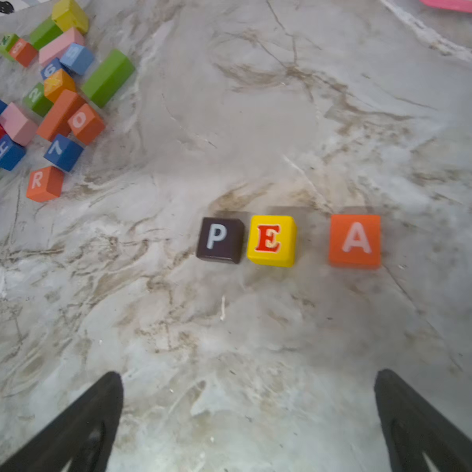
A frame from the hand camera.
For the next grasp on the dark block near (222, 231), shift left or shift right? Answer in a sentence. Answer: To bring the tool in line with the dark block near (222, 231), nudge it left.
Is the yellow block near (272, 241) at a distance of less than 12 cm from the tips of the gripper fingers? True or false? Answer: True
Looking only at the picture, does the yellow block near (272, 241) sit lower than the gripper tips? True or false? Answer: False.
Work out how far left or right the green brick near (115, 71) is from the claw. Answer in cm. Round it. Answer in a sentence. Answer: Seen from the wrist camera, the green brick near (115, 71) is offset from the fingertips by 15 cm to the left.
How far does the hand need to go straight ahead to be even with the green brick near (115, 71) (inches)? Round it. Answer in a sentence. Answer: The green brick near (115, 71) lies ahead of the gripper tips, along the gripper axis, by 11 in.
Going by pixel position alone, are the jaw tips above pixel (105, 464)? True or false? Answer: True.
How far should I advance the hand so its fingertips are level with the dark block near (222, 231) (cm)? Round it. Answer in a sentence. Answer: The fingertips would draw level with the dark block near (222, 231) after a forward move of 11 cm.
